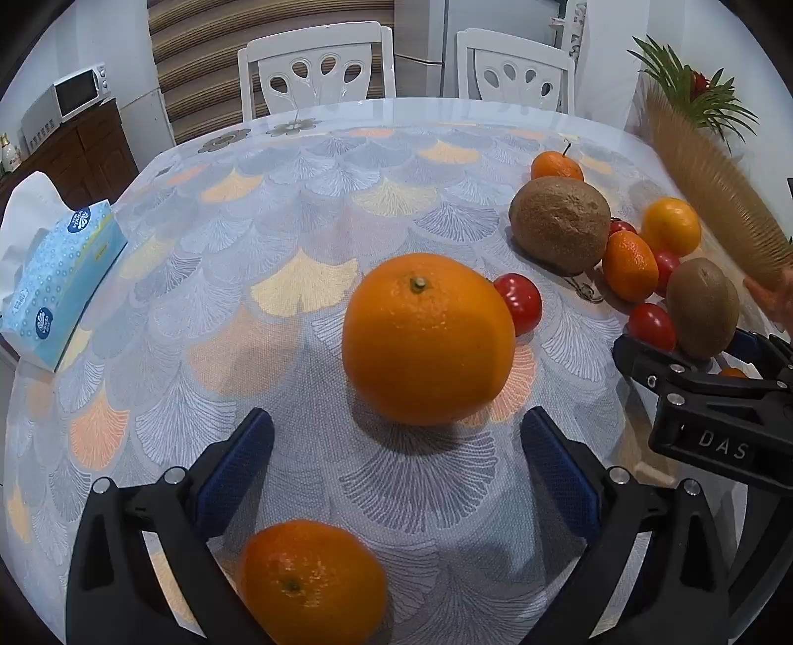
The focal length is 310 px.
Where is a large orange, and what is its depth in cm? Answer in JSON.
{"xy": [429, 337], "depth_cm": 7.6}
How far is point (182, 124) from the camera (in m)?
1.098
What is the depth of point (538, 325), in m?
0.136
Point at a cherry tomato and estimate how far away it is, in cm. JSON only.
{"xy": [521, 302], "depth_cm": 11.9}
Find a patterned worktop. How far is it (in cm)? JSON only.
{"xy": [278, 238], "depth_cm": 17.0}
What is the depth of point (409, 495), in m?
0.094
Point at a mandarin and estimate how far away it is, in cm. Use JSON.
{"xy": [312, 581], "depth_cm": 5.5}
